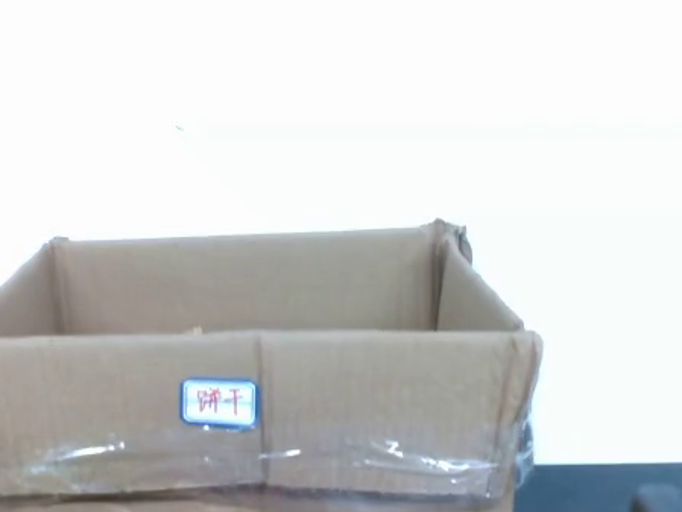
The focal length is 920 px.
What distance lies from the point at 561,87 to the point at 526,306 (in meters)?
0.16

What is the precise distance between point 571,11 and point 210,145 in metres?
0.26

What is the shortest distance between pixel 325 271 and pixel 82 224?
0.571 ft

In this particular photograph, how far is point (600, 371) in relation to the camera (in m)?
0.72

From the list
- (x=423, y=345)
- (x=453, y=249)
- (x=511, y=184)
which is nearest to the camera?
(x=423, y=345)

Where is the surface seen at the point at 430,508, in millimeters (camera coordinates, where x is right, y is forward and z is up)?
(49, 496, -137)

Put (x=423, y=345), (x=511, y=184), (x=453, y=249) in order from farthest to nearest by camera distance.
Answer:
1. (x=511, y=184)
2. (x=453, y=249)
3. (x=423, y=345)

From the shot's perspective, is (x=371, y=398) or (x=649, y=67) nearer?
(x=371, y=398)

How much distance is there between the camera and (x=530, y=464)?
1.649ft

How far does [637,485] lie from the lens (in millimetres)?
699

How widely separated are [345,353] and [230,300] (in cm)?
20.4

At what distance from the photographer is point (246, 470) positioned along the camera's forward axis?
1.579 feet

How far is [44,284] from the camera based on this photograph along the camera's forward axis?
1.995 ft

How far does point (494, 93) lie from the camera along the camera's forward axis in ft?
2.13

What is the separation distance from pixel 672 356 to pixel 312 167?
12.64 inches

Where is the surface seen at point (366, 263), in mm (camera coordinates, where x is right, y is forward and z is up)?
(18, 642, -5)

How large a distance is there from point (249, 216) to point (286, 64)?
10.9cm

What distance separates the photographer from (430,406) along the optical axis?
469 mm

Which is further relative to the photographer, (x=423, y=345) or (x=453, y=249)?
(x=453, y=249)

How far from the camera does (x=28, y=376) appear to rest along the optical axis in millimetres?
459

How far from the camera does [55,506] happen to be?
49.0cm

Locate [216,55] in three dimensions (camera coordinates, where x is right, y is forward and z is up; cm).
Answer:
(-8.3, 62.1, 13.3)

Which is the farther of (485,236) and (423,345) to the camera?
(485,236)
